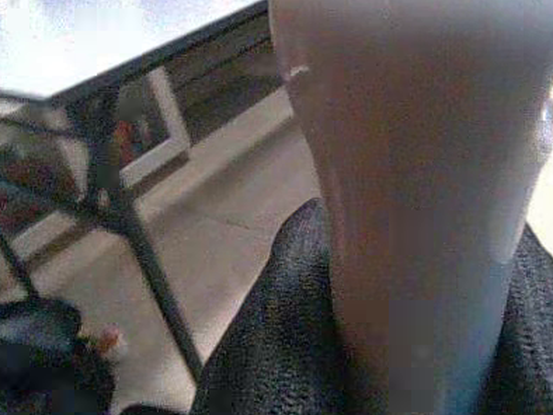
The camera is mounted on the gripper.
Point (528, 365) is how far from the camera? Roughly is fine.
2 inches

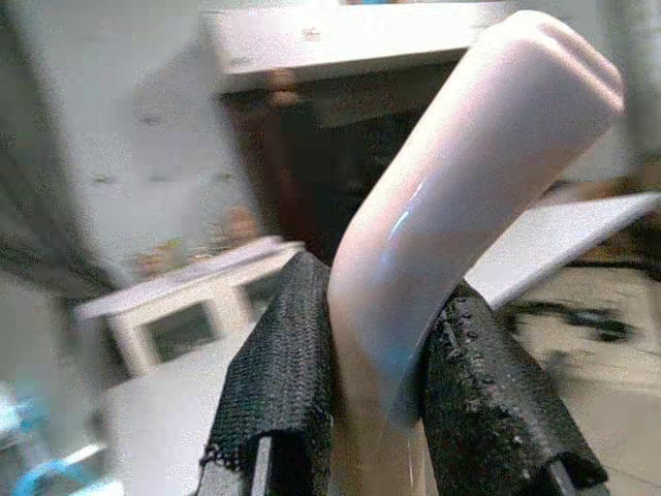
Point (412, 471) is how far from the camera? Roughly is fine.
3 inches

